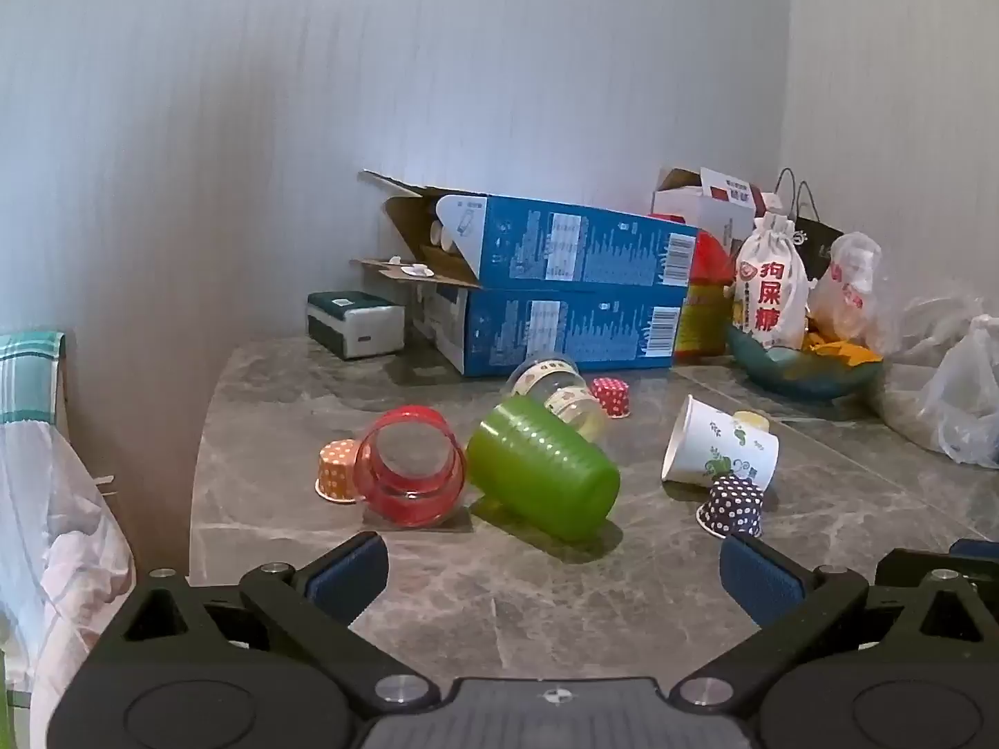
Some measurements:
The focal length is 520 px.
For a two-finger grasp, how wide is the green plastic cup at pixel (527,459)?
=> Approximately 6.4 cm.
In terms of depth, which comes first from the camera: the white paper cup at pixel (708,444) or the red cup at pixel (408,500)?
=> The red cup, by the look of it.
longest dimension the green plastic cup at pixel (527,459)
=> About 9.9 cm.
